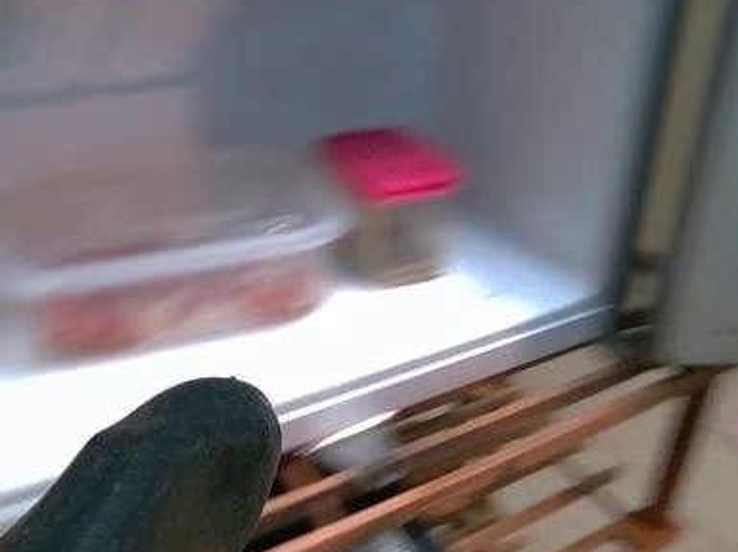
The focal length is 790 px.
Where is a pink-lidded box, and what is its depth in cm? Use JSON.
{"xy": [399, 179], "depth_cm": 45.7}
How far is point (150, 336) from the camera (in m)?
0.412
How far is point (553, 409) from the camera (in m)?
0.450
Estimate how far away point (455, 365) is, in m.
0.456
